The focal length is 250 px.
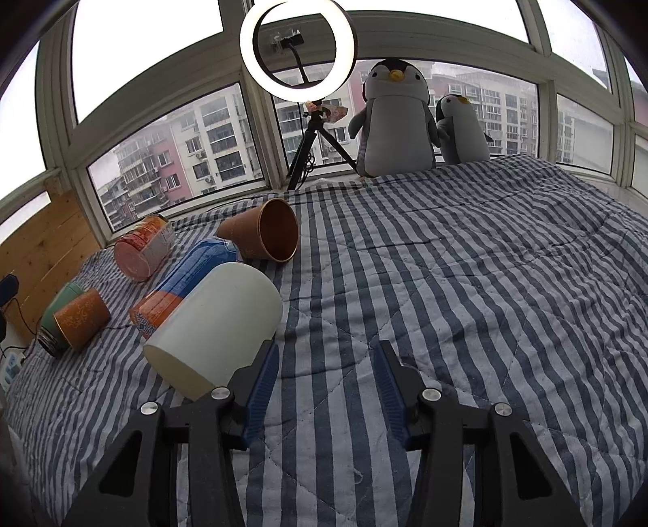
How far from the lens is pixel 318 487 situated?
0.345 feet

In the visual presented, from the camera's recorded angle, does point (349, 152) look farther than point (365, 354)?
Yes

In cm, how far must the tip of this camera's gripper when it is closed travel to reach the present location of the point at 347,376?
4.8

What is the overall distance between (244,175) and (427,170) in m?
0.463

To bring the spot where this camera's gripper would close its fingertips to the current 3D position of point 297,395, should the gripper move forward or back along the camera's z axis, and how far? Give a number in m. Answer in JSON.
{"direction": "forward", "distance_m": 0.029}

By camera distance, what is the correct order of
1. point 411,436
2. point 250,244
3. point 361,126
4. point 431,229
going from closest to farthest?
point 411,436 < point 250,244 < point 431,229 < point 361,126

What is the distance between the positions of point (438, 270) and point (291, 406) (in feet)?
0.597

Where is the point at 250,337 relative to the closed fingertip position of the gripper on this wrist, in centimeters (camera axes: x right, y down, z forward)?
(-4.8, -0.1, 2.1)

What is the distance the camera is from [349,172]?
0.584m

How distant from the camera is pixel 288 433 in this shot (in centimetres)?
13.6

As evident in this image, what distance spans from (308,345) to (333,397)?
50mm

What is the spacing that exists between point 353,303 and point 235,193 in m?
0.535

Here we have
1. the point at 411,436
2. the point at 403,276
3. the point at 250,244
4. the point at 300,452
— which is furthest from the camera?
the point at 250,244

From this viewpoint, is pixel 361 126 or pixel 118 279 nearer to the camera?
pixel 118 279

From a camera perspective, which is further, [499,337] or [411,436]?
[499,337]

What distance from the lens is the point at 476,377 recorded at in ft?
0.451

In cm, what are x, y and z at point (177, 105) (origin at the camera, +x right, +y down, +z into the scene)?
(-38.6, -46.1, 45.1)

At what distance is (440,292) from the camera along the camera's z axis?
205 mm

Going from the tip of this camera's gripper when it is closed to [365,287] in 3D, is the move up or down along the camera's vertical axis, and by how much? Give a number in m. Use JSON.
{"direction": "up", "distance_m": 0.030}

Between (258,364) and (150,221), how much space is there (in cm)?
38.0

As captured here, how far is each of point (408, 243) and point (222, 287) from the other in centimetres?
20.8

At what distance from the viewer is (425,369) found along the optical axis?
15.3 cm

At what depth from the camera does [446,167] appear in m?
0.448

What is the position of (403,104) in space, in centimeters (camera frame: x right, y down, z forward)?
(16.3, -36.8, 40.8)

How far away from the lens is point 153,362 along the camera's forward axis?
0.432 feet

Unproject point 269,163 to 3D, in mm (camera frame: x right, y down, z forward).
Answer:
(-137, -288, 559)

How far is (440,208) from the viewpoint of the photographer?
0.340 meters
